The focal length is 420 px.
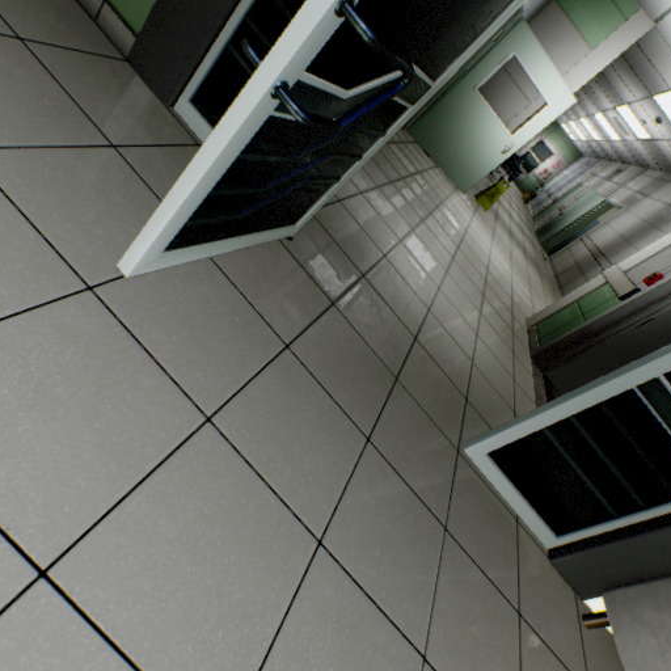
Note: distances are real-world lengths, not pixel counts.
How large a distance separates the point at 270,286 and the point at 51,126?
0.93 m

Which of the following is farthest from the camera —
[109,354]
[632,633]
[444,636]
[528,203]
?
[528,203]

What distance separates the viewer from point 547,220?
14437 mm

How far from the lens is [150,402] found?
3.81 ft

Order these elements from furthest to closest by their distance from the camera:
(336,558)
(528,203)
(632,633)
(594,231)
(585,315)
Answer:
1. (528,203)
2. (594,231)
3. (585,315)
4. (632,633)
5. (336,558)

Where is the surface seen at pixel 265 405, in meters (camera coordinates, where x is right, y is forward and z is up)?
(-0.23, 1.44, -0.23)

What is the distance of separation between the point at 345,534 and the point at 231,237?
114 centimetres

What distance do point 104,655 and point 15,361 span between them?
0.64 meters

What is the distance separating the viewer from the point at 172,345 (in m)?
1.31

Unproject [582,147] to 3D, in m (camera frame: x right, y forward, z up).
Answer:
(11.54, 18.62, 8.79)

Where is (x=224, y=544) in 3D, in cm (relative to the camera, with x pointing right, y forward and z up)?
(-28, 110, -53)

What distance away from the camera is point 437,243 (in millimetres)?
4122

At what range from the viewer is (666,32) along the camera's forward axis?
17.0ft

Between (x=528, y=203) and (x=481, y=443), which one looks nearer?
(x=481, y=443)

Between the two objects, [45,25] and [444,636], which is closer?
[444,636]

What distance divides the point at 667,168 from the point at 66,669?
498 inches

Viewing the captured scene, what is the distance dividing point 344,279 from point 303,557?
1.44m

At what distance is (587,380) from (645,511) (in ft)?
7.80

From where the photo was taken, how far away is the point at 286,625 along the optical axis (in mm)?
1105

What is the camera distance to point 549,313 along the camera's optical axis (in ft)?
15.5

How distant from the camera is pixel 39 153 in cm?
134

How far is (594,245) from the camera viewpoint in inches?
354

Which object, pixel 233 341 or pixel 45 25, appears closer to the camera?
pixel 233 341
